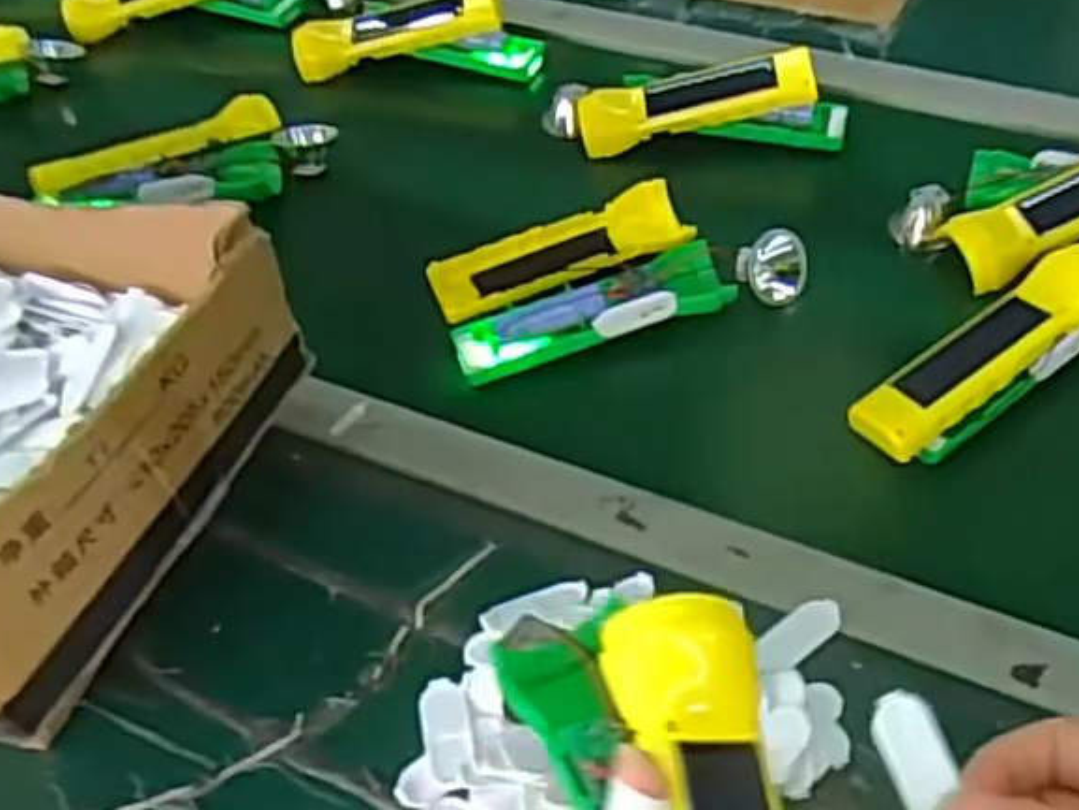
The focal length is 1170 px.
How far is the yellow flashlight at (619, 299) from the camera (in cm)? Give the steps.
Edges: (446, 322), (797, 232)
Actual size ≈ 22.8 cm
Size in the image = √((797 - 446)² + (322 - 232)²) = 362 px
Distance from the camera = focal length · actual size / size in the image = 1170 · 22.8 / 362 = 73.7 cm
